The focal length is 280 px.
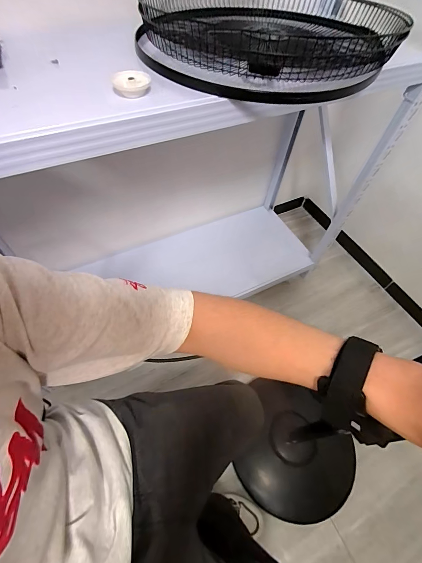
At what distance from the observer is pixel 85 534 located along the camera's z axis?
0.370m

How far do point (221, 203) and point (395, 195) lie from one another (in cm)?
76.1

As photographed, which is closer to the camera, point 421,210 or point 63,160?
point 63,160

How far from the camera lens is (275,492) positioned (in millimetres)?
933

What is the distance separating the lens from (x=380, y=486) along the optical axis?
39.34 inches

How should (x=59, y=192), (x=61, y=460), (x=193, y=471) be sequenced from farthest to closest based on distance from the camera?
(x=59, y=192) → (x=193, y=471) → (x=61, y=460)

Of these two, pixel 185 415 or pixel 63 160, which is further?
pixel 185 415

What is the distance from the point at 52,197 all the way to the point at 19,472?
875 millimetres

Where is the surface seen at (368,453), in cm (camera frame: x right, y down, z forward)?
(53.5, 57.2, 104.6)

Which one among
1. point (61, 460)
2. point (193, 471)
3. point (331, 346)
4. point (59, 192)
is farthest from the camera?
point (59, 192)

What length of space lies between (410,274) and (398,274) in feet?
0.140

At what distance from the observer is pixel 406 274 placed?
1293mm

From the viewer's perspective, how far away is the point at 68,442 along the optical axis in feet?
1.451

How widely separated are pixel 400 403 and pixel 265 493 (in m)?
0.902

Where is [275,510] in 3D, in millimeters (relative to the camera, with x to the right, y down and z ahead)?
(187, 664, 913)

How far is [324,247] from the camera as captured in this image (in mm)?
1206

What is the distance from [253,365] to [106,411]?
1.164 ft

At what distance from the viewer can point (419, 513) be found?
966mm

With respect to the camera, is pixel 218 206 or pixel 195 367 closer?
pixel 195 367

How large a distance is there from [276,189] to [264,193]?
101mm

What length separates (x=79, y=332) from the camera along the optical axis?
260 millimetres

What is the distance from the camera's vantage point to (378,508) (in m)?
0.966

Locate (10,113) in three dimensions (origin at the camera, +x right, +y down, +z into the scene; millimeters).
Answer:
(-376, -319, 491)
